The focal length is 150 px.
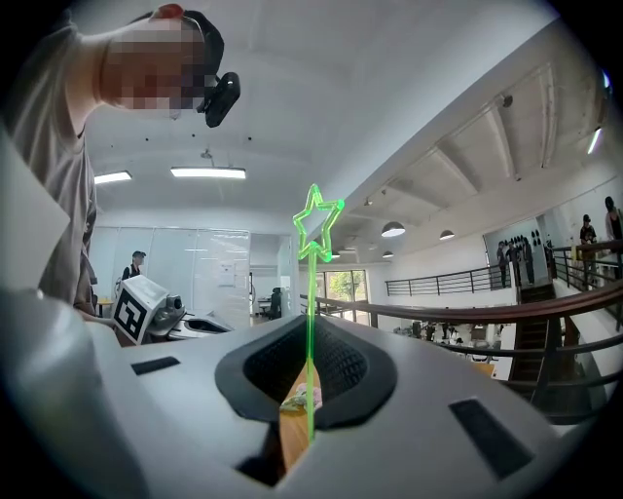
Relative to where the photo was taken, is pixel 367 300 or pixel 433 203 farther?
pixel 367 300

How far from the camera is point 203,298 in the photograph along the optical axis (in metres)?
2.30

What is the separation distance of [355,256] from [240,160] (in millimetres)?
5143

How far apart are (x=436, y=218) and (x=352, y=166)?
5.56 metres

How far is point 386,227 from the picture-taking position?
2.75 metres

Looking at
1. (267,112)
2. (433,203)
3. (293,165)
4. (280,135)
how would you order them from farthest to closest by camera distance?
(433,203) → (293,165) → (280,135) → (267,112)

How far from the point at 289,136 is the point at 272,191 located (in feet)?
4.66

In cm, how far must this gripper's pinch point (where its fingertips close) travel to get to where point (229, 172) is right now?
233.6

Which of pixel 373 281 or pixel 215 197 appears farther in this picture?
pixel 373 281

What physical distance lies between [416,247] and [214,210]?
23.916 ft

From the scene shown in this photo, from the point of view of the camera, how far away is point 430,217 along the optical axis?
497.3 cm

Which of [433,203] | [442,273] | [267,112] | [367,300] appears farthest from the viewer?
[367,300]

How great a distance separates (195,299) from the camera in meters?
2.23

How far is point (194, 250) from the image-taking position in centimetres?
242.6

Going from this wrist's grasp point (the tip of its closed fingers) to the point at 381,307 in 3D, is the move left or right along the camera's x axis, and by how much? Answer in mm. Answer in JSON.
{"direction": "right", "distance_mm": 595}

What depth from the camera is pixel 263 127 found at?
1.93 meters

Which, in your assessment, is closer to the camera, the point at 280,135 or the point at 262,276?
the point at 280,135

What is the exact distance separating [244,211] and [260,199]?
1.525ft

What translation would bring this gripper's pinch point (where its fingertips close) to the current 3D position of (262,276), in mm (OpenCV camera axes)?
(-1874, 1081, 5226)

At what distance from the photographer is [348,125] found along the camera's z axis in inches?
57.33

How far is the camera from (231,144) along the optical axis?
2.10 metres

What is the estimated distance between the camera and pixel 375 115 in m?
1.04

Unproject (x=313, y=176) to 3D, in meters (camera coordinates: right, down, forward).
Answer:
(0.034, -1.267, 2.531)

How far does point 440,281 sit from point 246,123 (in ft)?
25.33

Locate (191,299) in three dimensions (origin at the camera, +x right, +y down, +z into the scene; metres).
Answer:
(-2.255, 0.997, 2.198)

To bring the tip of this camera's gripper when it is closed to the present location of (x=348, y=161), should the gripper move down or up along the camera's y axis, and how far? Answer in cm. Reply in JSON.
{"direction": "up", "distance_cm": 102.2}

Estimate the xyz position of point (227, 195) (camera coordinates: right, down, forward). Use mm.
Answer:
(-1877, -1127, 2895)
